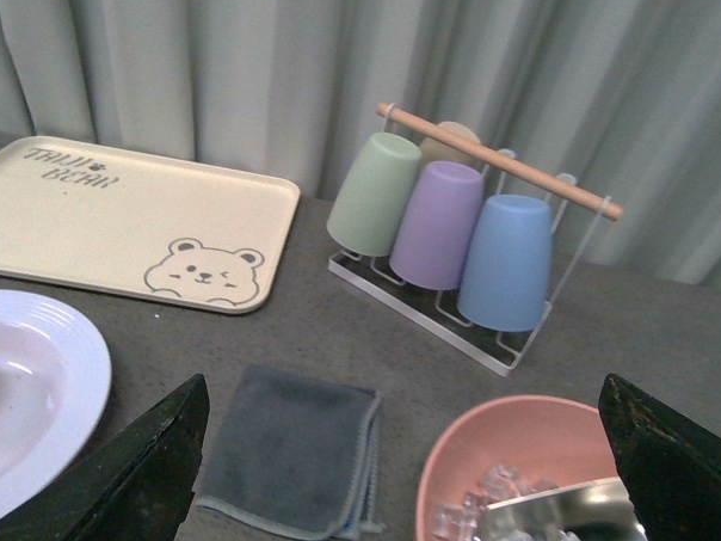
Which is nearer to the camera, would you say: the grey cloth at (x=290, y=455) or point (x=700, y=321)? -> grey cloth at (x=290, y=455)
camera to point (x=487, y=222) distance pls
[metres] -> 0.420
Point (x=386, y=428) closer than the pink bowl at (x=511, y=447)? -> no
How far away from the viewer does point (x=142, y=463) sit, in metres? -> 0.073
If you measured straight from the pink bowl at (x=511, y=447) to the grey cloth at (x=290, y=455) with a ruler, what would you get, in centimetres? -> 16.3
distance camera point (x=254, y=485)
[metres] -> 0.336
